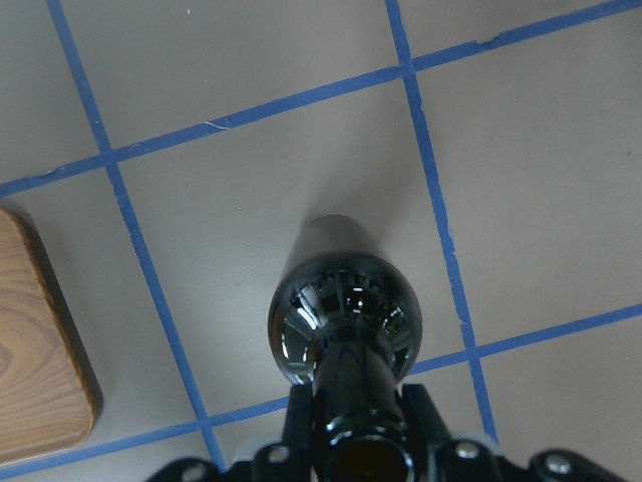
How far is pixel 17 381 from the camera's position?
406 millimetres

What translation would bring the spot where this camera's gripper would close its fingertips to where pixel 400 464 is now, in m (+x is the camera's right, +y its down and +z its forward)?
(0.009, 0.003, -0.034)

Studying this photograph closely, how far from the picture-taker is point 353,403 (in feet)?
0.443

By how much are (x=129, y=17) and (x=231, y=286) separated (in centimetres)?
22.1

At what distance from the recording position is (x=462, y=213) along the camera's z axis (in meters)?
0.376

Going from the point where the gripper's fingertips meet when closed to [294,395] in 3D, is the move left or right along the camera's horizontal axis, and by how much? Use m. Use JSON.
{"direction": "left", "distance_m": 0.021}

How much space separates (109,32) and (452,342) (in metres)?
0.368

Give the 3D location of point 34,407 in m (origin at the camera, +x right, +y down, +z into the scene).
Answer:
(-0.255, 0.147, 0.410)

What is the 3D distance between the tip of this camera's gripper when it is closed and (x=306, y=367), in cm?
4.7

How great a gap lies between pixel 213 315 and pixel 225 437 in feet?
0.375

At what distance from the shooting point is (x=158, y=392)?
1.340 feet

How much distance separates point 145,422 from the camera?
41.4 centimetres

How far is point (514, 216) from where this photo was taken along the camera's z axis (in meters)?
0.376

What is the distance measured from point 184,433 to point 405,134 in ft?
1.054

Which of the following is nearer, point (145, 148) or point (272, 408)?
point (145, 148)

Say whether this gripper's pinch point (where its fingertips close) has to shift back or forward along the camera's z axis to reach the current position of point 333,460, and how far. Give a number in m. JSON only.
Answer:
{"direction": "back", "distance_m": 0.035}

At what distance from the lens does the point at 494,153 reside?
36.7 cm

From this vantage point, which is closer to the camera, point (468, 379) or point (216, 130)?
point (216, 130)

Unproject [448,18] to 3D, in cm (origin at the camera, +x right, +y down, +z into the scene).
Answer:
(9.4, -16.6, 34.8)

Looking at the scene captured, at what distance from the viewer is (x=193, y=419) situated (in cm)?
41.3

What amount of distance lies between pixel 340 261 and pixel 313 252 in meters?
0.027

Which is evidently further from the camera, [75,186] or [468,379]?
[468,379]

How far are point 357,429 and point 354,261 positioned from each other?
0.101 m

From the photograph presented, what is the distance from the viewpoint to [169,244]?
38.3 cm

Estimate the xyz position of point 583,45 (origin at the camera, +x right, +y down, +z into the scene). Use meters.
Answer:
(0.197, -0.148, 0.351)
